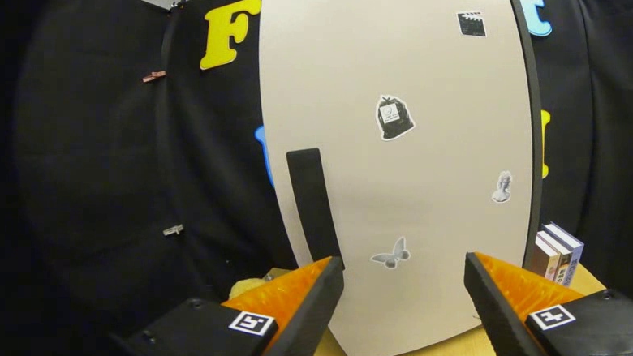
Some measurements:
- Tell me if the surface at x=215, y=74 is nearer to the camera than 20 inches. (yes/no)
= No
- Can you tell how far the surface at x=193, y=182 is from the camera? (Unit: inches) Digits only.
= 38
- Find the distance between the surface at x=607, y=241 and the camera. (Unit: inches) Digits only.
= 23
- Give me the depth of the surface at x=549, y=52. (Unit: inches) Digits only.
= 23
- How far is the surface at x=214, y=148 from me, looking through this camera? (Unit: inches) Digits only.
= 36
- how far the surface at x=193, y=182 from the surface at x=607, y=241
(Unit: inches) Digits only.
= 68
